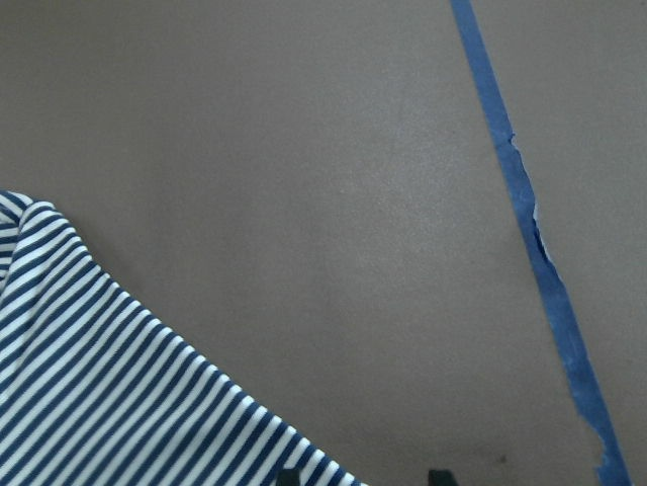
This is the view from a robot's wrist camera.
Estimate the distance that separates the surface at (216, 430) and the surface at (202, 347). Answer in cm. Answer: 3.2 centimeters
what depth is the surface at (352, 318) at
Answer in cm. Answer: 18.2 centimeters
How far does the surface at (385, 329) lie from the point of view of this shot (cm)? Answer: 18.0 centimeters
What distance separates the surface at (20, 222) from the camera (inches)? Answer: 7.8 inches
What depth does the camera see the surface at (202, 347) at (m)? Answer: 0.183 meters
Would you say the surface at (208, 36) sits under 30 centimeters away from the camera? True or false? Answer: true
